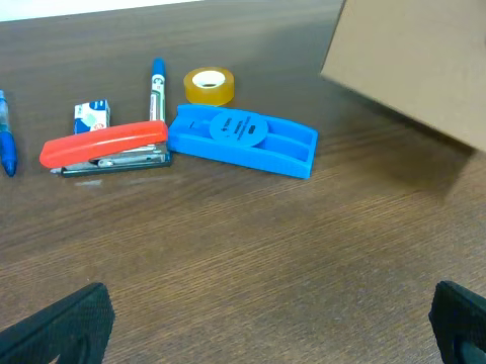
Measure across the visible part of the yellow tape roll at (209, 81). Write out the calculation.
Real span ≈ 5.2 cm
Opposite edges: (184, 86), (233, 86)
Apparent span = 233 − 184 = 49 px
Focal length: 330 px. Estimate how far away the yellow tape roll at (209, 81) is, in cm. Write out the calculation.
Depth = focal length × real span / apparent span = 330 × 5.2 / 49 = 35.0 cm
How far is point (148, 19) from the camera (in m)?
0.501
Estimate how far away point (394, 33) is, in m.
0.251
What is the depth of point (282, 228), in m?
0.267
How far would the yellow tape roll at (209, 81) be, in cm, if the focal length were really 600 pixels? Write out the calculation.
Depth = focal length × real span / apparent span = 600 × 5.2 / 49 = 63.7 cm
